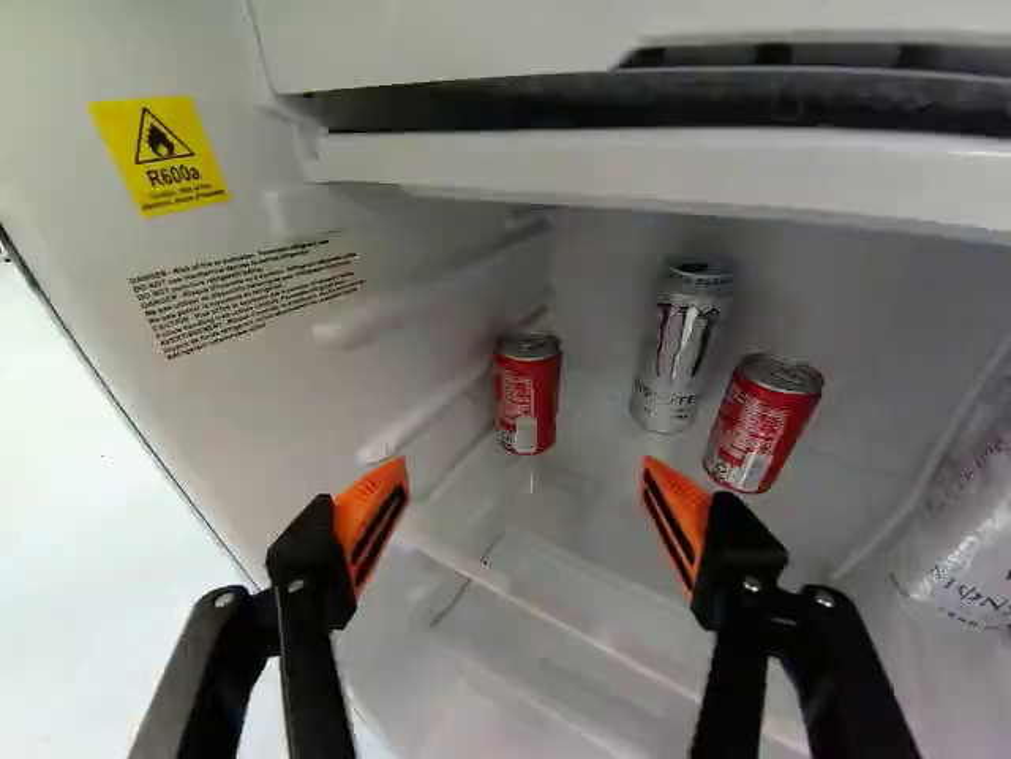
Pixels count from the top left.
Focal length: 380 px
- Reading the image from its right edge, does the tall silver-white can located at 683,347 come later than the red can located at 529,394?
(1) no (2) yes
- (1)
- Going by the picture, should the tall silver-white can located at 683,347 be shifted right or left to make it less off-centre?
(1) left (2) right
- (1)
